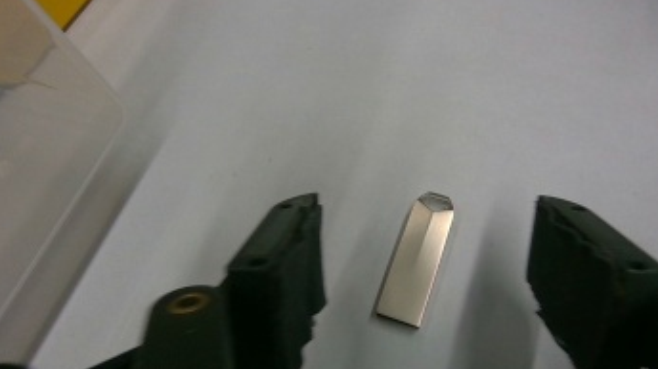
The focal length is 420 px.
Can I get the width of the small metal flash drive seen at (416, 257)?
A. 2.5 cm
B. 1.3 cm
B. 1.3 cm
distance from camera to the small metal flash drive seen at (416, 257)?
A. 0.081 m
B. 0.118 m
B. 0.118 m
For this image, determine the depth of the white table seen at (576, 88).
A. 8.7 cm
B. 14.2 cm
B. 14.2 cm
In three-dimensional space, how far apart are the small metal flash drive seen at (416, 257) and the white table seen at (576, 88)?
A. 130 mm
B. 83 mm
B. 83 mm
